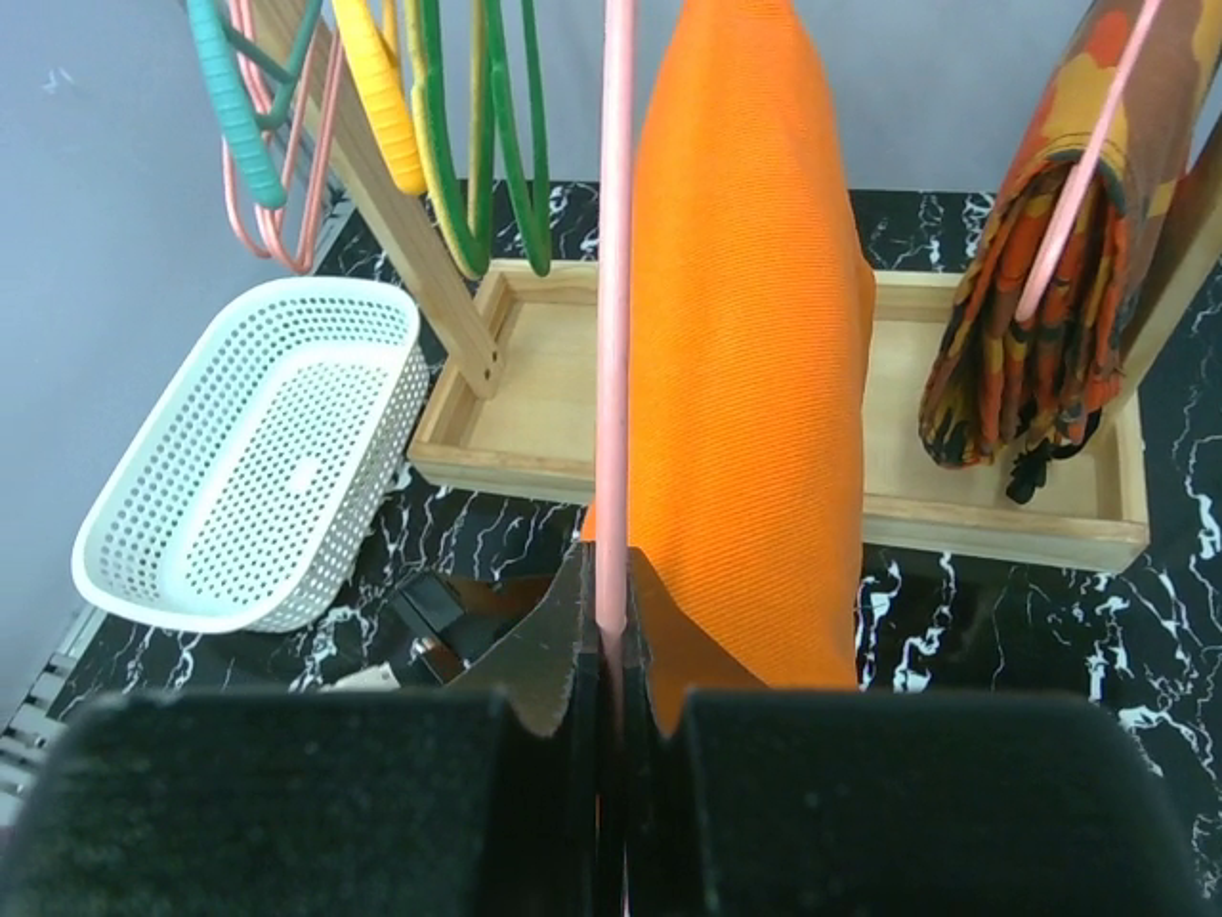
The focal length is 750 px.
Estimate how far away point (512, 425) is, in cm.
70.8
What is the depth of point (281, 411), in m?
0.778
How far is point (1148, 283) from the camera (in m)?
0.440
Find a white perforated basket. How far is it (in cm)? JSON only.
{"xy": [231, 516], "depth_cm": 72.1}
